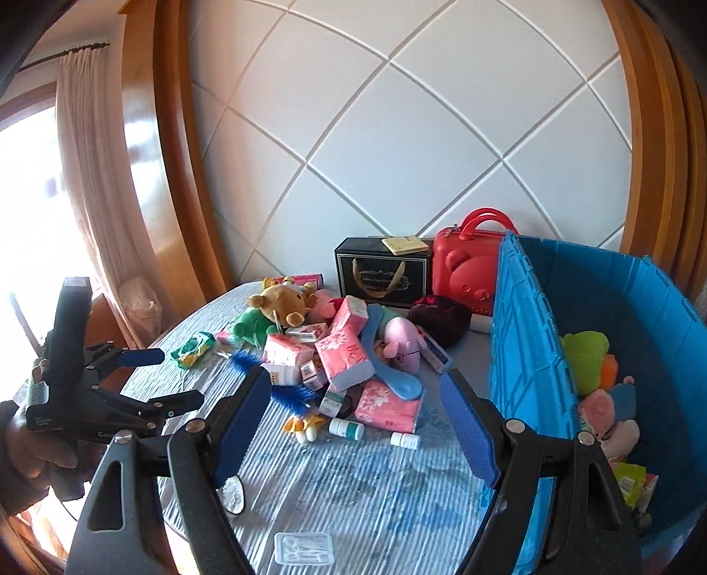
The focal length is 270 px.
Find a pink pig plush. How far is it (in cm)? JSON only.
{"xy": [403, 340], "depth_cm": 54.5}
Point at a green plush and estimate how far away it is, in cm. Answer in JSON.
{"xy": [251, 328], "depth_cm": 68.0}
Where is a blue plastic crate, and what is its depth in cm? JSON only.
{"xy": [556, 288], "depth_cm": 48.4}
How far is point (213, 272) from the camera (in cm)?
105.2
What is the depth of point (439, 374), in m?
0.583
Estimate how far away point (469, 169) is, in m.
0.651
